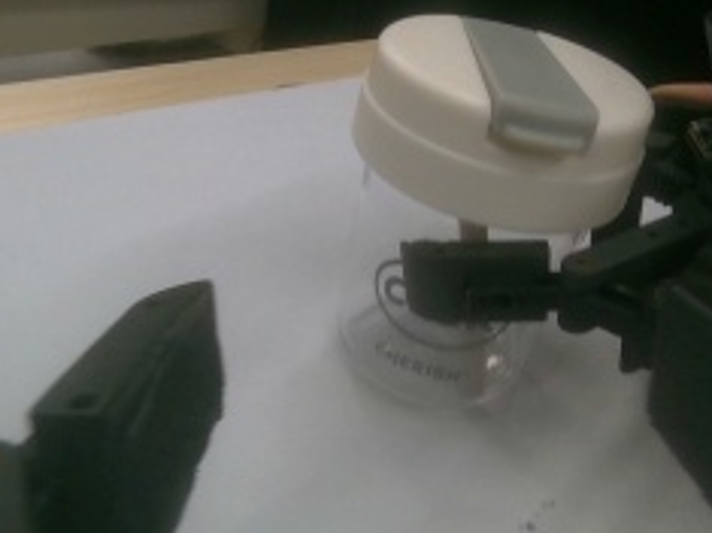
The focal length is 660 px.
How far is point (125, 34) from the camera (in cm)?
152.2
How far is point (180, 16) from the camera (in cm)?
159.4
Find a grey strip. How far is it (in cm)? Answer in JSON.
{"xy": [543, 122], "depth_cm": 15.2}
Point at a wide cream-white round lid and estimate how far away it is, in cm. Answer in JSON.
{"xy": [504, 116], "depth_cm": 15.1}
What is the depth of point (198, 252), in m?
0.274
